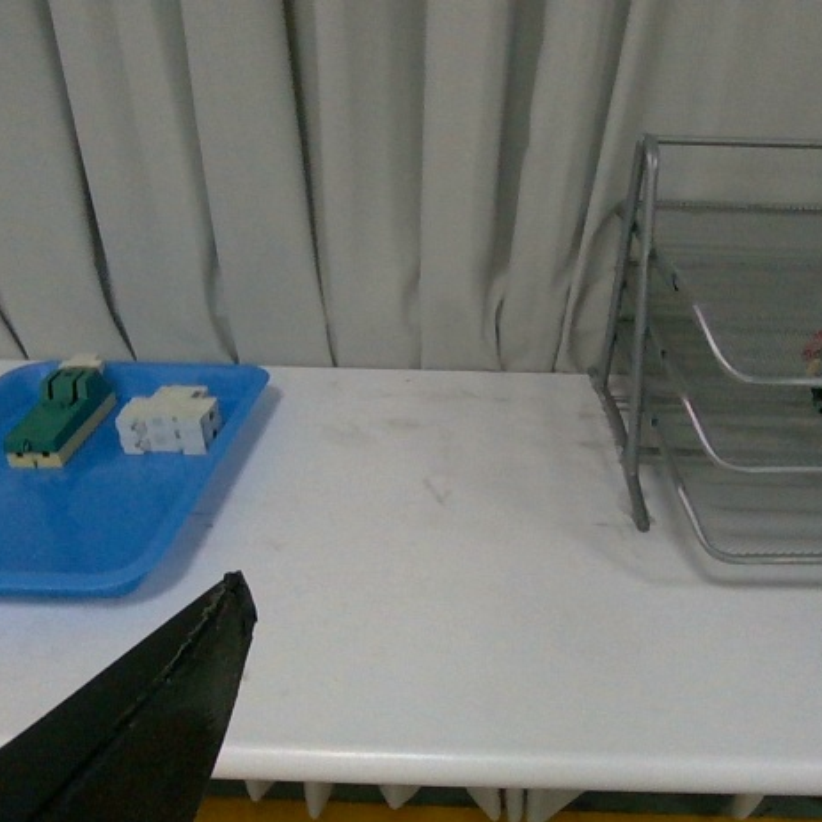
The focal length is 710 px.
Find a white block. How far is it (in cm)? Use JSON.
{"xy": [169, 425], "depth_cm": 59.3}
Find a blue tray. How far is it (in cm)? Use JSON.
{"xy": [59, 499], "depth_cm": 55.5}
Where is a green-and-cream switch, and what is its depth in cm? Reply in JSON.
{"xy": [54, 414], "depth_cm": 60.8}
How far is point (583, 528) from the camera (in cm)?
53.9
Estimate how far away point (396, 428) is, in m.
0.662
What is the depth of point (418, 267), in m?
0.698
